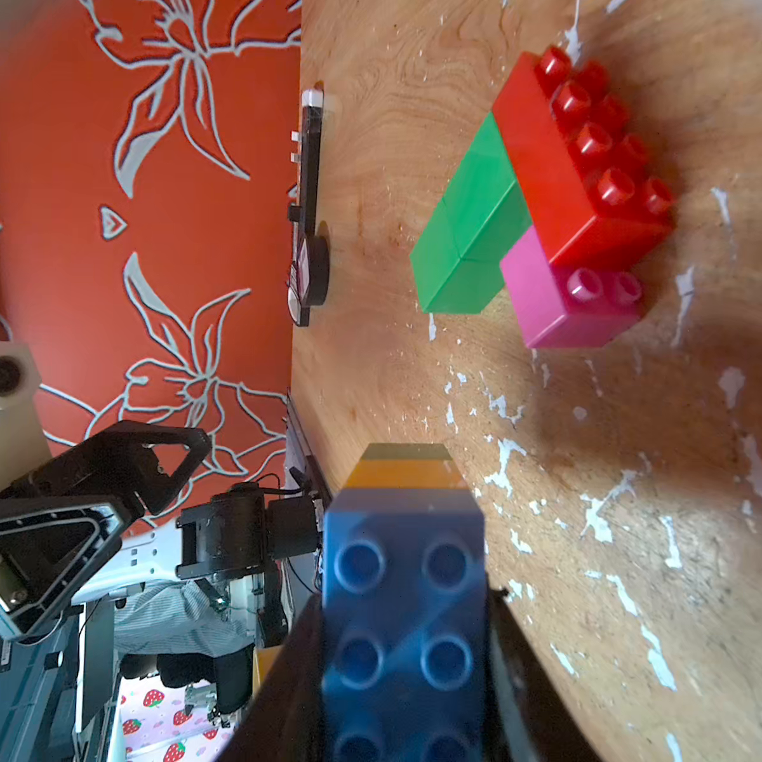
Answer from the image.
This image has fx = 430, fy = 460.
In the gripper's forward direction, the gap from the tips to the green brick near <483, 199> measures 10.6 cm.
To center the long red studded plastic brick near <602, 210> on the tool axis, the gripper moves 5.1 cm right and 7.3 cm up.
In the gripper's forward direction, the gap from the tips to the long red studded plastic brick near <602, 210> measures 5.8 cm.
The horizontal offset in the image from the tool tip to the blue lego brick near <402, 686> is 0.1 cm left.
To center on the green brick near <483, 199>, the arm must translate right.
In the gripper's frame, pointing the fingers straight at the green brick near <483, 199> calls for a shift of 2.7 cm right and 7.1 cm up.
